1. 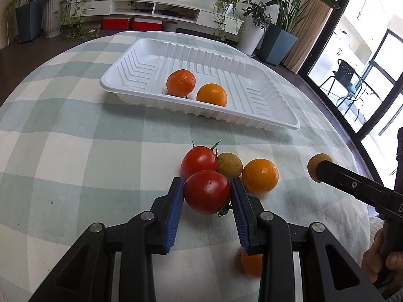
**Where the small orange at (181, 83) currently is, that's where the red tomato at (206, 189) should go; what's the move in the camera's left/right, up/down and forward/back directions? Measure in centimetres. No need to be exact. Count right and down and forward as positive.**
(-3, -10, 11)

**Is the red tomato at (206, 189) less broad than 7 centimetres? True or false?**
True

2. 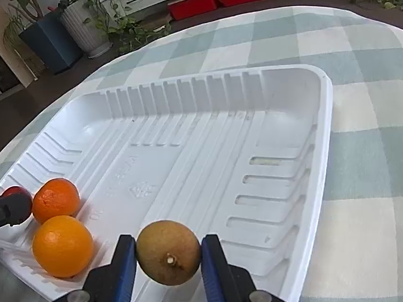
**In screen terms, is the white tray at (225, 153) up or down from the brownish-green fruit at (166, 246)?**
up

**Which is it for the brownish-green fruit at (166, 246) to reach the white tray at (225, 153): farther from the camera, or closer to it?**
farther

